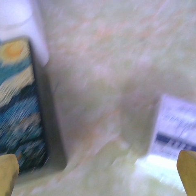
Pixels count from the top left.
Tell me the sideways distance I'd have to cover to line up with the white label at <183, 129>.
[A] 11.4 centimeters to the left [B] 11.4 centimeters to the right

B

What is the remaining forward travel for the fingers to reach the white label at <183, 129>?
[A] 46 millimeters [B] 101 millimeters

B

